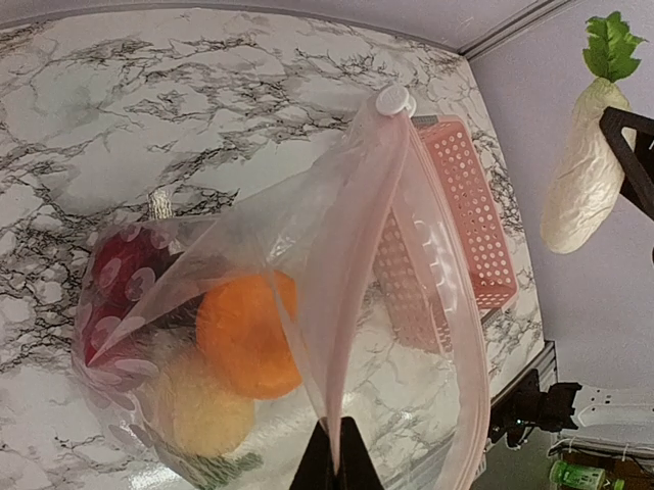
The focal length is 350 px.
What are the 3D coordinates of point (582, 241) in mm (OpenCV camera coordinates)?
(173, -7, 196)

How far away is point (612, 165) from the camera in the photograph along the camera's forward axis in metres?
0.167

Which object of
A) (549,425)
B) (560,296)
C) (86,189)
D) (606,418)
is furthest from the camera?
(560,296)

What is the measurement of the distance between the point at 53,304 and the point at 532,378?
81.0 centimetres

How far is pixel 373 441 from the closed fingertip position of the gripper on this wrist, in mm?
377

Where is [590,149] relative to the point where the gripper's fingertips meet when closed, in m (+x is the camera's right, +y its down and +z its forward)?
(0.163, -0.118, 0.078)

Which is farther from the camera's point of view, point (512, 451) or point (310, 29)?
point (512, 451)

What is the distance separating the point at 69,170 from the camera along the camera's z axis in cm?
27.5

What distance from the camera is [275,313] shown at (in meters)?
0.206

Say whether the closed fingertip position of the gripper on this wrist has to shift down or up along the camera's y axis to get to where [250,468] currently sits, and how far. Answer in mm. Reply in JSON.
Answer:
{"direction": "down", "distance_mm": 187}

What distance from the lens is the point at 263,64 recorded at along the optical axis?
0.408 meters

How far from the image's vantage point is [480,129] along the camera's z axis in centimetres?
64.9

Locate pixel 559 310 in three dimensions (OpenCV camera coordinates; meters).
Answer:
(0.519, 0.136, 0.669)

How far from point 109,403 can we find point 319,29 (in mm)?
568

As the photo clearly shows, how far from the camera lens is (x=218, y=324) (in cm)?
19.3

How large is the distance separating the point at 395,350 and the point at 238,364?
0.961 feet

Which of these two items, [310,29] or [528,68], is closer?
[310,29]

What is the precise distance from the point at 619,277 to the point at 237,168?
731mm

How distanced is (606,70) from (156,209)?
407 millimetres

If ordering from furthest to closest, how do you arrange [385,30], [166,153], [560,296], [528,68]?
[560,296], [528,68], [385,30], [166,153]

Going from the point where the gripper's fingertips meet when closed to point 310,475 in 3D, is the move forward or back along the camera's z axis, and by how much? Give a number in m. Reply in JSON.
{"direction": "back", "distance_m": 0.029}

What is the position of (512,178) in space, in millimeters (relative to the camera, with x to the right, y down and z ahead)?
(406, -167, 700)

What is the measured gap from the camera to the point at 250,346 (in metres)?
0.195

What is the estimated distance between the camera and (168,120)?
0.336 m

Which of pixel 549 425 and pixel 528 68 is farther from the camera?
pixel 528 68

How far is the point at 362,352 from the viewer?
420mm

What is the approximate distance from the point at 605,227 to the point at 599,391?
33.0 cm
